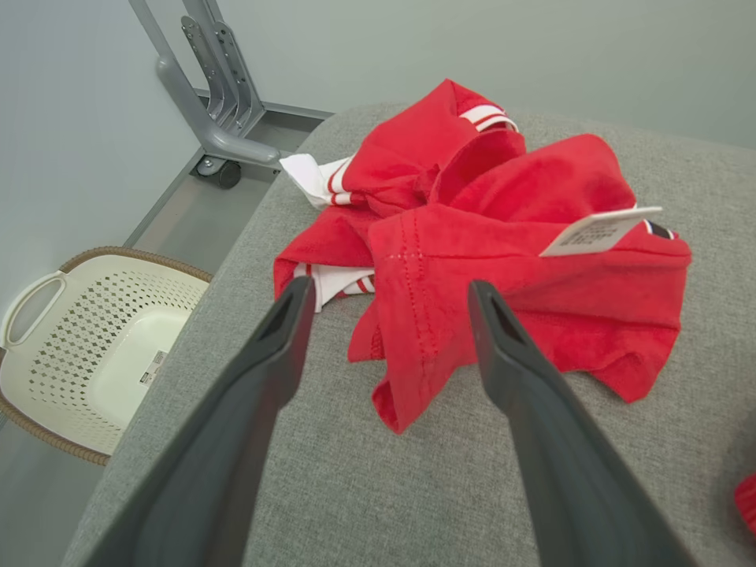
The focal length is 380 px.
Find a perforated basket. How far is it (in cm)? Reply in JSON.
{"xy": [105, 355], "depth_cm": 58.7}
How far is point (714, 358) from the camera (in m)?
0.17
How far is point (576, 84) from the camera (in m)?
0.52
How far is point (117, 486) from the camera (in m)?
0.18
